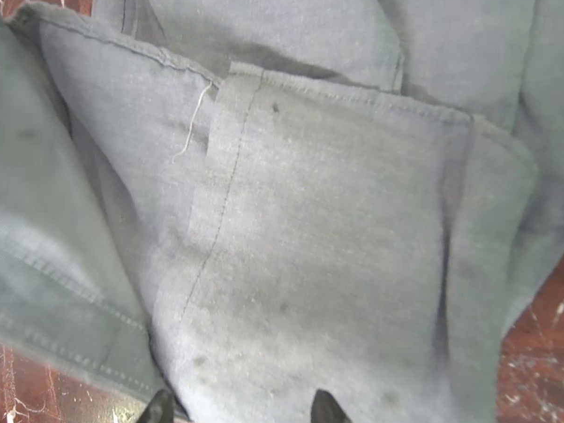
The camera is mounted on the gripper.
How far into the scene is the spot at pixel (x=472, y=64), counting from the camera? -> Approx. 13.6 centimeters
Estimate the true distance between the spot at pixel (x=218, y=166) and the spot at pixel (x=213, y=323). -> Approx. 6.0 centimeters
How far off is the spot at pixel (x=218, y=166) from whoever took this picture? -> Approx. 13.1 centimeters
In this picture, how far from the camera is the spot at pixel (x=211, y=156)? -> Approx. 13.1 centimeters
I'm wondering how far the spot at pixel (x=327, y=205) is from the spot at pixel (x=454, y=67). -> Approx. 7.2 centimeters
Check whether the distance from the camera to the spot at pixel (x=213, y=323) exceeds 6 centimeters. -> Yes
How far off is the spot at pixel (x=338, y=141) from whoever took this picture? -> Approx. 13.1 centimeters
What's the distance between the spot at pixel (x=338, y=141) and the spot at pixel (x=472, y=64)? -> Approx. 5.8 centimeters
